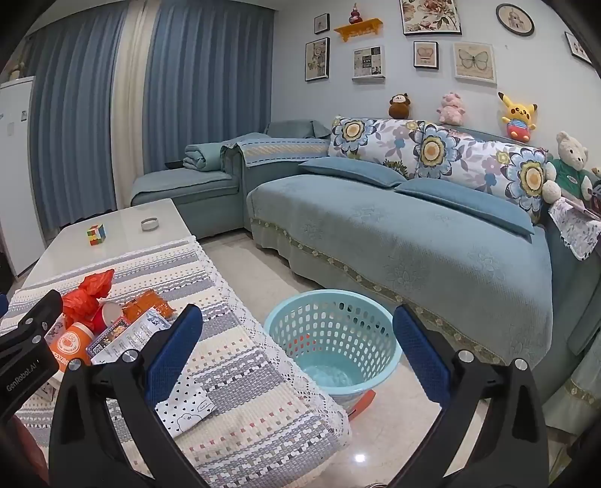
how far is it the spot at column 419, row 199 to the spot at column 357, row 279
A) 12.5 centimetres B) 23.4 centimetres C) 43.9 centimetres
C) 43.9 centimetres
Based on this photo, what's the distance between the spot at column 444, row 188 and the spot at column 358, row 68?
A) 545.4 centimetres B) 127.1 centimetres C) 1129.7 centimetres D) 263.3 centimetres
B) 127.1 centimetres
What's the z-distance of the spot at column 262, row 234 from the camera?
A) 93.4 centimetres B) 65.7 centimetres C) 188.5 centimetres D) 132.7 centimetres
D) 132.7 centimetres
